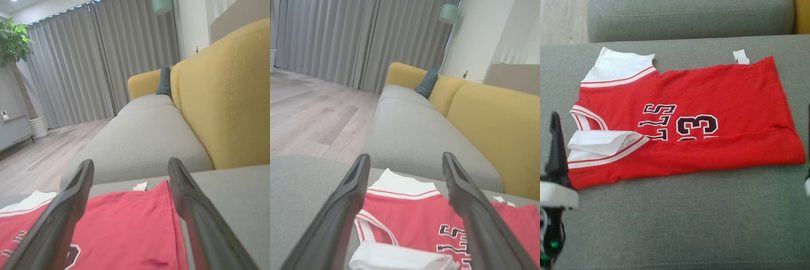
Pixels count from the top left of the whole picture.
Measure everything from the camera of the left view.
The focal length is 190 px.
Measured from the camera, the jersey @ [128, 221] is 0.29 metres away.
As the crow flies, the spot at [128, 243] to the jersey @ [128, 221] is 0.05 metres.
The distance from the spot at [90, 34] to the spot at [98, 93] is 1.08 metres.
